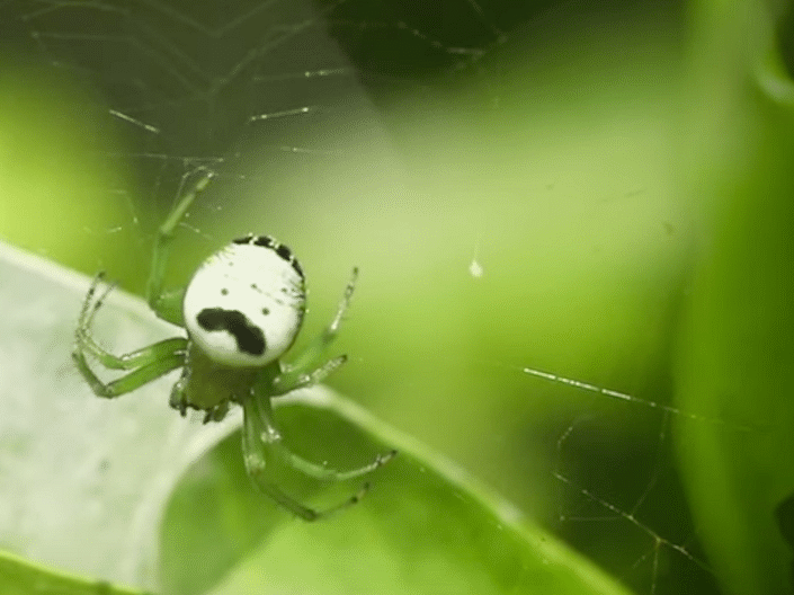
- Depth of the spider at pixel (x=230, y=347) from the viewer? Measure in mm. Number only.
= 69
